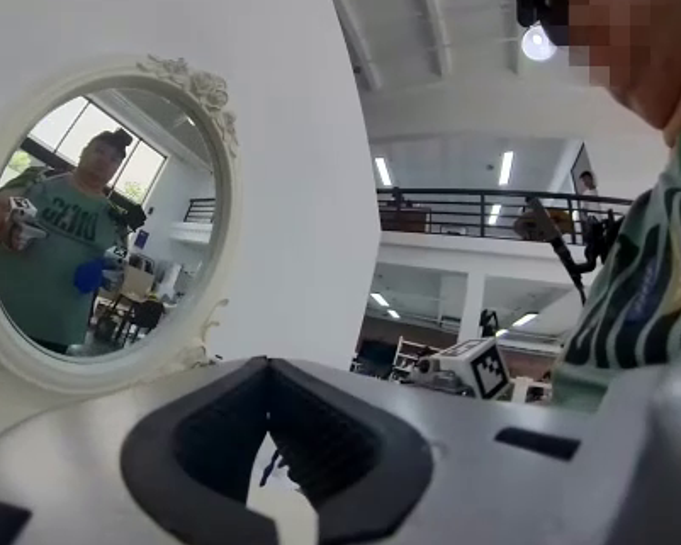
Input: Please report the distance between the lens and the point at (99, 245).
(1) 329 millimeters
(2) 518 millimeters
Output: 1
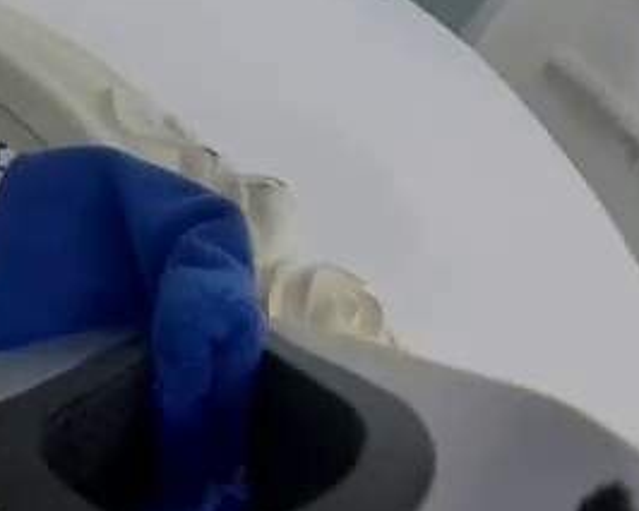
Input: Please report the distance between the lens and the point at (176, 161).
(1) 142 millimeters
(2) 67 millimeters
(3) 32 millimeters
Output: 1
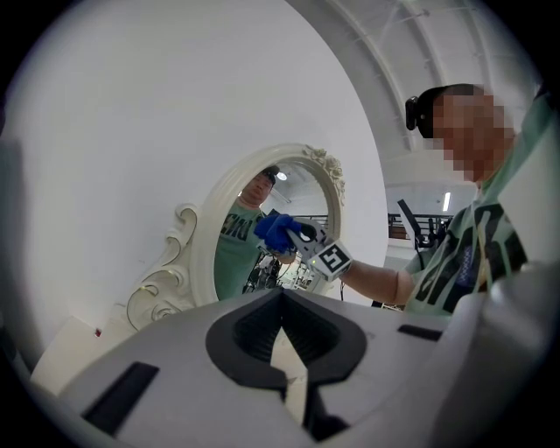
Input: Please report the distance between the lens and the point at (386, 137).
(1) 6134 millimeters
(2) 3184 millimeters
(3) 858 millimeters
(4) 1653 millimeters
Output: 2
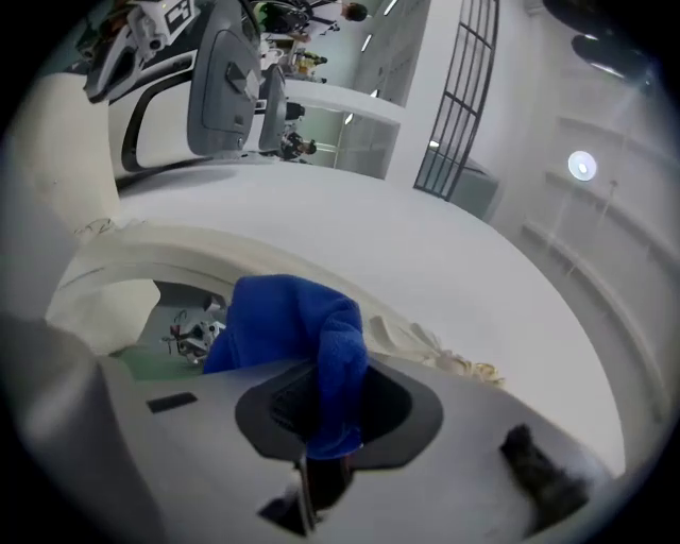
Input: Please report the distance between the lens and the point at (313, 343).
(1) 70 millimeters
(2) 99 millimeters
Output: 2
